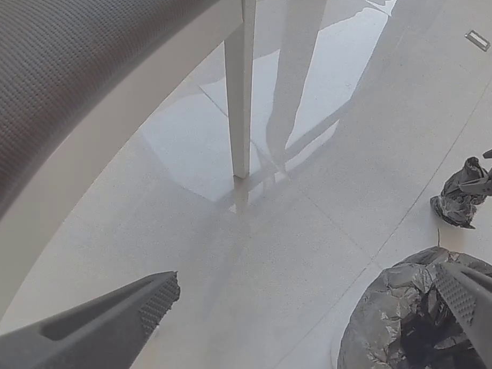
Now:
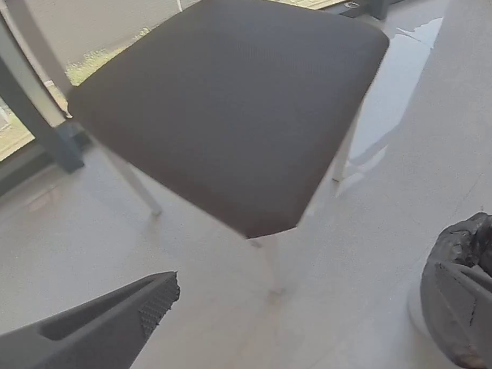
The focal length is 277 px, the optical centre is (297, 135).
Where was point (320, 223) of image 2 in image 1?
[210, 240]
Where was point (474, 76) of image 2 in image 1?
[433, 47]
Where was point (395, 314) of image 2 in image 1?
[312, 367]
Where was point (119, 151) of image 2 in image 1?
out of view
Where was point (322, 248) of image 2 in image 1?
[211, 276]
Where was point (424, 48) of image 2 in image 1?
[374, 12]
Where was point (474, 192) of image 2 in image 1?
[428, 193]
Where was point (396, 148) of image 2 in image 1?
[326, 132]
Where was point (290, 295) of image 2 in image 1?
[166, 340]
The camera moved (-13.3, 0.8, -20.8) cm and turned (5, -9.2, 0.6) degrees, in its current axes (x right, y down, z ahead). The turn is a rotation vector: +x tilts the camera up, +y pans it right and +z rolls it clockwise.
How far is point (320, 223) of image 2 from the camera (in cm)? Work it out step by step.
In image 1: (210, 240)
Lens distortion: too large to triangulate
Depth: about 67.1 cm
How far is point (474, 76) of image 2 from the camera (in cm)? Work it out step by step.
In image 1: (433, 47)
Lens distortion: too large to triangulate
Depth: about 109.5 cm
